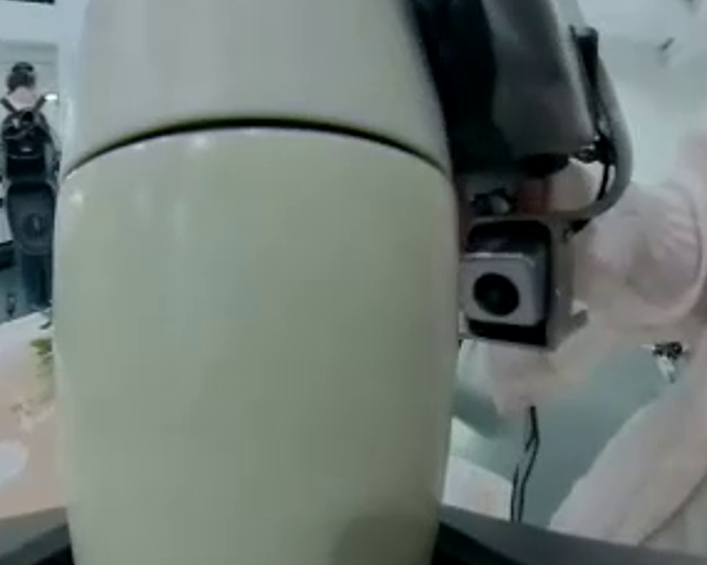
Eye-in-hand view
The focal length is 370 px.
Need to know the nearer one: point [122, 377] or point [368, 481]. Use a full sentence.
Comparing point [122, 377] with point [368, 481], the nearer to the camera is point [122, 377].
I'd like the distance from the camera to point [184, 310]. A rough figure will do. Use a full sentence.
In this image, the depth of point [184, 310] is roughly 0.06 m.
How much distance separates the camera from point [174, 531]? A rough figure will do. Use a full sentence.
From the look of it, point [174, 531] is 0.06 m from the camera.
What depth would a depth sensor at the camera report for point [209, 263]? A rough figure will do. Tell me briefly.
Point [209, 263] appears at a camera distance of 0.06 m.
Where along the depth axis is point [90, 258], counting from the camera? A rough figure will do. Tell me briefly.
From the lens, point [90, 258] is about 0.06 m away.
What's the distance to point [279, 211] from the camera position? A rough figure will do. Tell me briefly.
From the lens, point [279, 211] is about 0.07 m away.
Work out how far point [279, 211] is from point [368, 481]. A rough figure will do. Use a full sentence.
In the real scene, point [279, 211] and point [368, 481] are separated by 0.06 m, point to point.
